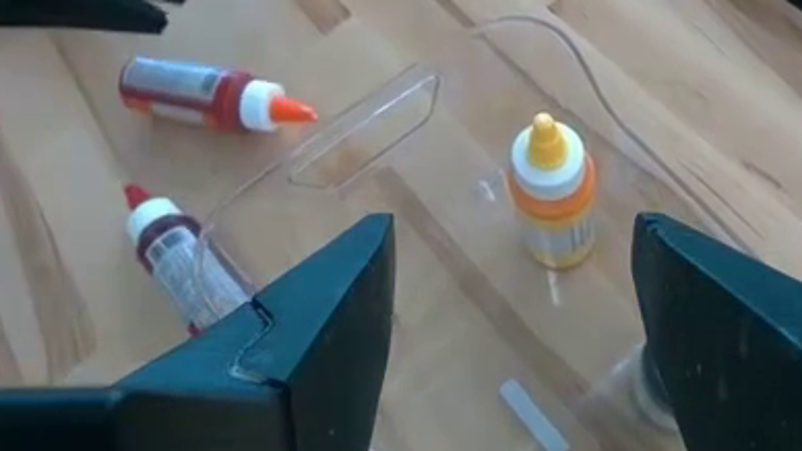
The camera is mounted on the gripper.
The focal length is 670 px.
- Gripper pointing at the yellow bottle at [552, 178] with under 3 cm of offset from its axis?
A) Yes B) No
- B) No
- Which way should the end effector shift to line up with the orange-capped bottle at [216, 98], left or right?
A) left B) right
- A) left
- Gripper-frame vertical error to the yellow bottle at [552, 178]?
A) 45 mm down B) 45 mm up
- A) 45 mm down
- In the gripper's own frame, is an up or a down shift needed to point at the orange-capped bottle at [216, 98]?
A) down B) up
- A) down
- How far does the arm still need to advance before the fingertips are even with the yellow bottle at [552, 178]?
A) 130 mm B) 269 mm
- A) 130 mm
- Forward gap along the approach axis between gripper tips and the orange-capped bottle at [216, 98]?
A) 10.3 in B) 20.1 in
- A) 10.3 in
